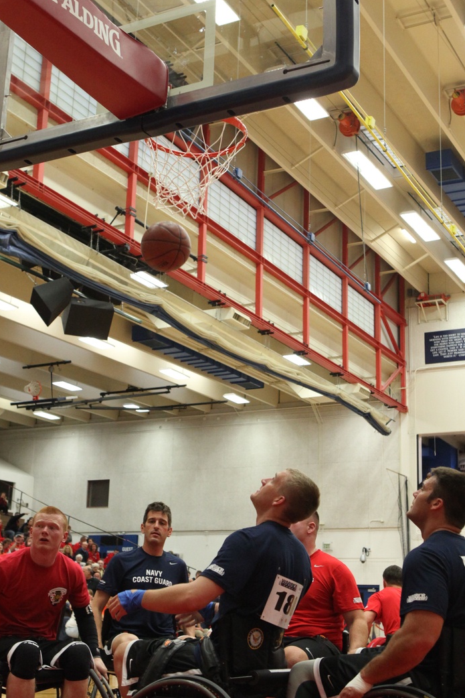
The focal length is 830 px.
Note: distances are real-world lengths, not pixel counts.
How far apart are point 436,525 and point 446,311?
17439 millimetres

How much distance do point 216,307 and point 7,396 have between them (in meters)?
9.29

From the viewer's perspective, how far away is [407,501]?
63.8 ft

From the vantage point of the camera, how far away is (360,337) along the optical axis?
17758 mm

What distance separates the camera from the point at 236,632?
3.22 m

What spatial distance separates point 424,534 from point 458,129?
10543mm

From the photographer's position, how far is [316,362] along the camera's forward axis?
16.0 m

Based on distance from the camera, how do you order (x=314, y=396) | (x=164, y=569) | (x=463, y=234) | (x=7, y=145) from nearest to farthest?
(x=7, y=145), (x=164, y=569), (x=463, y=234), (x=314, y=396)

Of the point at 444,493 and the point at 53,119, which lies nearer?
the point at 444,493

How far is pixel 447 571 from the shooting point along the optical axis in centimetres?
305

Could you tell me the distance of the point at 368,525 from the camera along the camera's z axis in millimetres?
19608

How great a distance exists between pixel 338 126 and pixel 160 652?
1074 centimetres

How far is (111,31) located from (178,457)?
19.0 m

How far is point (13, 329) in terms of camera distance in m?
13.9

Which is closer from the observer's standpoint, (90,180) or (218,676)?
(218,676)

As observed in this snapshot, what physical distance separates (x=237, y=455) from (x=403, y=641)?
60.9ft

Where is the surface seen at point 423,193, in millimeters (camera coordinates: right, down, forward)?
(3038, -2459, 13180)

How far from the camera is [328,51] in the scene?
355cm

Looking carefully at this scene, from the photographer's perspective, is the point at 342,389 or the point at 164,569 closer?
the point at 164,569

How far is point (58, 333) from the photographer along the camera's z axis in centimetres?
1447

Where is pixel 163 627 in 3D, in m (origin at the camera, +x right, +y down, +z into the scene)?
(-0.39, 1.60, 4.77)

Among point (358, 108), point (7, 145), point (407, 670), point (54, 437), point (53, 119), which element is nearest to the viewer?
point (407, 670)

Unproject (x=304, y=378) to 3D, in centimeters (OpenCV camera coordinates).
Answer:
(132, 53, 1524)
